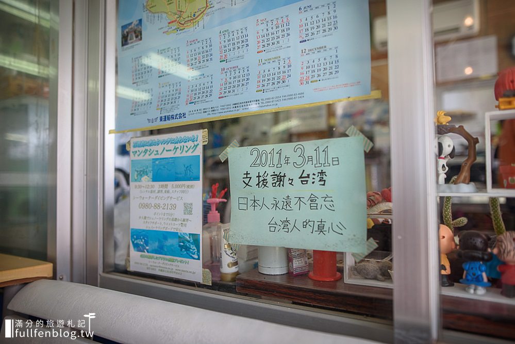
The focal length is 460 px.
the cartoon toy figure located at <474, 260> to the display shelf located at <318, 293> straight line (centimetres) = 28.6
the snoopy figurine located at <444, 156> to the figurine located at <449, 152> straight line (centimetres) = 1.2
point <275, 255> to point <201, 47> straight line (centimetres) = 48.9
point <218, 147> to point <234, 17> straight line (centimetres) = 28.2
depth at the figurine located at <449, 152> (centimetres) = 88.0
